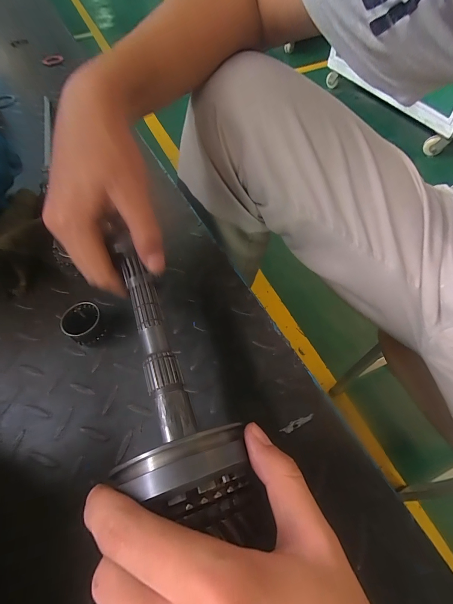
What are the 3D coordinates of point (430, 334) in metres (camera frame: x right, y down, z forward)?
(0.279, 0.045, 0.404)

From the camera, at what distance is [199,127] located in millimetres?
337

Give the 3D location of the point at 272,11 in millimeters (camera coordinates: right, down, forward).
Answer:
(46, -291, 295)

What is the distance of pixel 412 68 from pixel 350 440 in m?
0.318

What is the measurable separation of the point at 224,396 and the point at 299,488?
0.346ft

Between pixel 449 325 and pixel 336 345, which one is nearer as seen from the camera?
pixel 449 325

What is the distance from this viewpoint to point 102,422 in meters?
0.234

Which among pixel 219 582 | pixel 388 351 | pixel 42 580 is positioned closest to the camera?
pixel 219 582

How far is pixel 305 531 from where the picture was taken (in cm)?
12.8

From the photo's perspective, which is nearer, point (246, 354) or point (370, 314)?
point (246, 354)

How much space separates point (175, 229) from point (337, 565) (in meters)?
0.318

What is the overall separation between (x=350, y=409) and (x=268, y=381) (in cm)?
72.1

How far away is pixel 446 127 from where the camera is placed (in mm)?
1312

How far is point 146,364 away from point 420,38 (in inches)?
13.03

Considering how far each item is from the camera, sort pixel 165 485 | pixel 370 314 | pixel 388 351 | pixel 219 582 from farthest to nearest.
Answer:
1. pixel 388 351
2. pixel 370 314
3. pixel 165 485
4. pixel 219 582

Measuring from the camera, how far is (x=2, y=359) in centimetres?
27.1

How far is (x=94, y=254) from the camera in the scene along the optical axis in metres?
0.219

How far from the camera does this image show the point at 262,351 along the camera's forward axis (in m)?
0.257

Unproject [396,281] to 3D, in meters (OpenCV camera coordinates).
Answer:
(0.232, -0.027, 0.403)

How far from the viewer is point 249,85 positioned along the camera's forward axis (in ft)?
1.023

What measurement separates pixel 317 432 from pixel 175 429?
108 millimetres

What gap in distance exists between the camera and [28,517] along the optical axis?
0.664 feet

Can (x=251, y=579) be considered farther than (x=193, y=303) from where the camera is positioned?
No
